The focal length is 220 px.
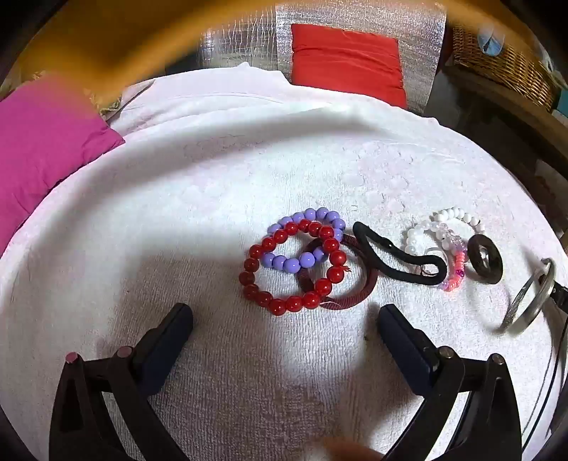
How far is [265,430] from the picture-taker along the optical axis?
72 millimetres

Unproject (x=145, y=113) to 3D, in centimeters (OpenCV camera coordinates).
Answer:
(-29.6, -28.0, 33.5)

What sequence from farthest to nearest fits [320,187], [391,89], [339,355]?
[391,89] > [320,187] > [339,355]

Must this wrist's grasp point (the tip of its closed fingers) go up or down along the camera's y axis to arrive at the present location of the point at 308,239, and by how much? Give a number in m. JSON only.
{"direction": "up", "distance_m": 0.037}

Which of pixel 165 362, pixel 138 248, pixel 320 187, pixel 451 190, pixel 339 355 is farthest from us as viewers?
pixel 451 190

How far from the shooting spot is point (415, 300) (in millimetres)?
119

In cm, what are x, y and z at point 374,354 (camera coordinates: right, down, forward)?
(4.8, 5.9, 9.8)

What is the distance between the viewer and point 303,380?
0.295 feet

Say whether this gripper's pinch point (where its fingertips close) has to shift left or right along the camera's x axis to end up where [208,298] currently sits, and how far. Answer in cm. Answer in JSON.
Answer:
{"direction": "left", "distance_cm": 4.2}

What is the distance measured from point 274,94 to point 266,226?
375mm

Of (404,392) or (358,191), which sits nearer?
(404,392)

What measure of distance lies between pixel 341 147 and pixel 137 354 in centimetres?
27.7

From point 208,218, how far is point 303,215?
70mm

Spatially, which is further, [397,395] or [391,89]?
[391,89]

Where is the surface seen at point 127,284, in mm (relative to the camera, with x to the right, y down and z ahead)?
(-99, 26, 111)

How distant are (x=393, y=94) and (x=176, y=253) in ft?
2.56

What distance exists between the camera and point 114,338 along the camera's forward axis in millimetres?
88

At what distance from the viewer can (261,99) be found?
367mm

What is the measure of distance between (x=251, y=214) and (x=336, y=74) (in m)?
0.65

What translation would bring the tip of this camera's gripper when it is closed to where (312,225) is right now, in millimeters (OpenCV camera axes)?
(19, -46, 9)

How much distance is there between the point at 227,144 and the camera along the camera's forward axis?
0.774 feet

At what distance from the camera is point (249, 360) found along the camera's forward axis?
3.73 inches

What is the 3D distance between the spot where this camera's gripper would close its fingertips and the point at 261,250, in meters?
0.03

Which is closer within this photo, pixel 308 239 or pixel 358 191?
pixel 308 239

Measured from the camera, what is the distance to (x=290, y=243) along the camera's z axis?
14.5 centimetres

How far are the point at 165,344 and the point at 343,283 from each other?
102 mm

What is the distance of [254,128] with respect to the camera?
0.28 m
